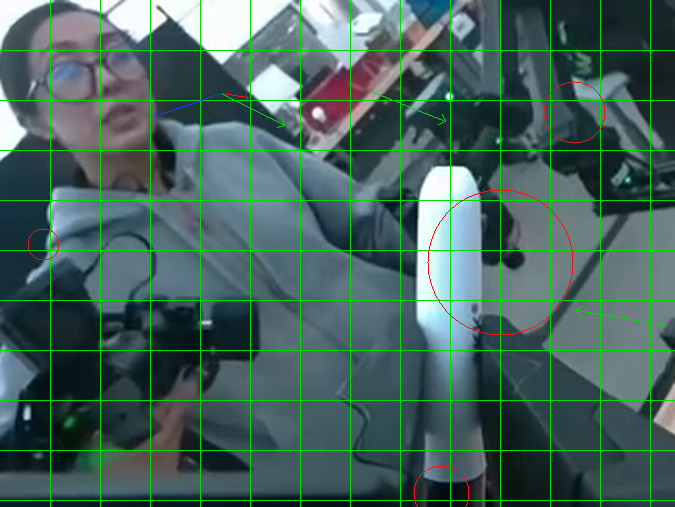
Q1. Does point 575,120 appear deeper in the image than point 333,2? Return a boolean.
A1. false

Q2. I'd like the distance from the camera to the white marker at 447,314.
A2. 101 millimeters.

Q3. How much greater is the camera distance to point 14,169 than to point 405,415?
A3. About 2012 millimeters.

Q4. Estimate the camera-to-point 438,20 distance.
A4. Maybe 3430 millimeters.

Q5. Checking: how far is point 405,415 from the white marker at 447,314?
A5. I get 33 millimeters.

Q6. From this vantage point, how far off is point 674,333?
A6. Estimated at 615 millimeters.

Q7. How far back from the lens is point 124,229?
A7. Its depth is about 718 millimeters.

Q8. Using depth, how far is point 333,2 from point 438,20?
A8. About 687 millimeters apart.

